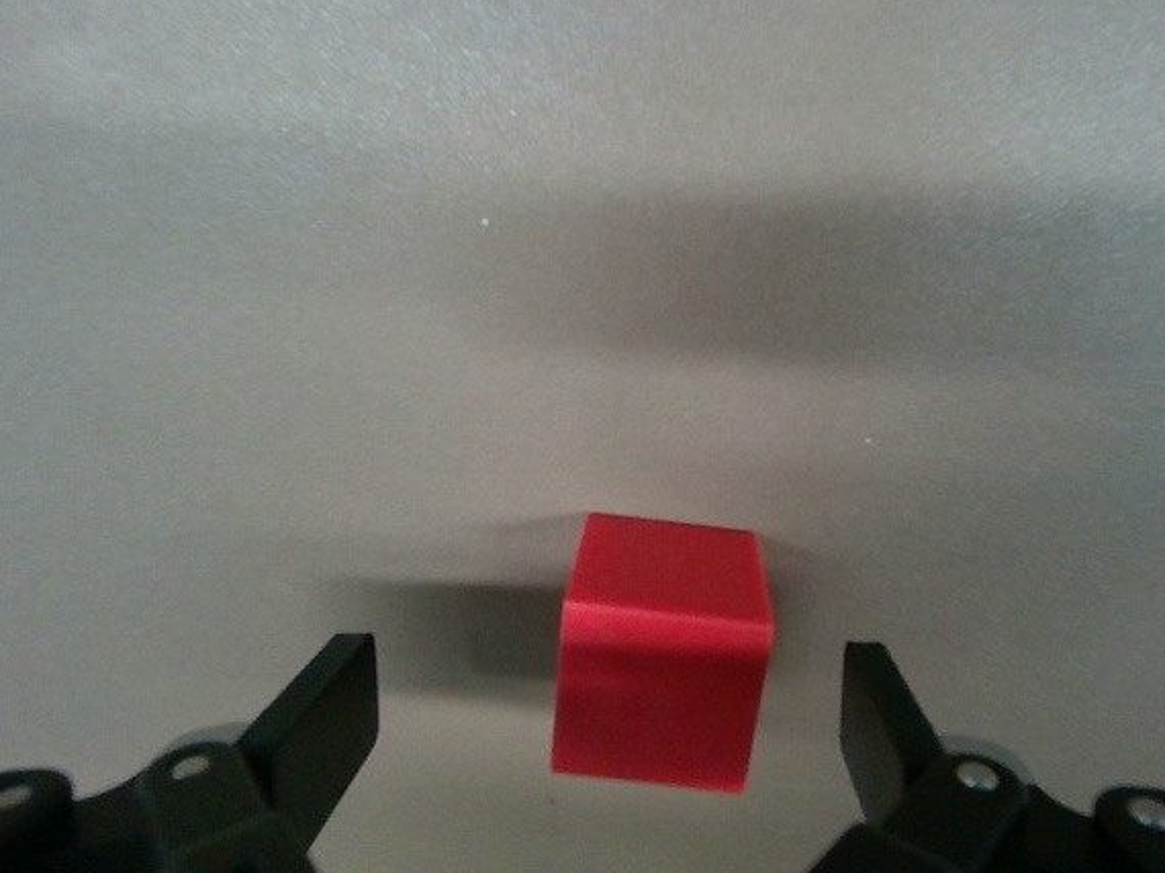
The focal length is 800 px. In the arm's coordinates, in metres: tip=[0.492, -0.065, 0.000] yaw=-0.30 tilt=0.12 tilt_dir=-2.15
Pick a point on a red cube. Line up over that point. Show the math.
Red cube: pixel (665, 647)
Spot straight below the gripper: (610, 690)
Gap right in the image ~ 0.013 m
Gap up in the image ~ 0.028 m
Image right, in the arm's axes = (cos(yaw), sin(yaw)) = (cos(-0.30), sin(-0.30)) = (0.955, -0.296)
Image up, in the arm's axes = (-sin(yaw), cos(yaw)) = (0.296, 0.955)
Move = gap right * image right + gap up * image up = 0.013 * (0.955, -0.296) + 0.028 * (0.296, 0.955) = (0.021, 0.023) m
Goal = tip + move = (0.492, -0.065) + (0.021, 0.023) = (0.513, -0.042) m
Length of the move = sqrt(0.021**2 + 0.023**2) = 0.031 m
Already lined up (within 0.02 m)? 0.031 >= 0.02, so no
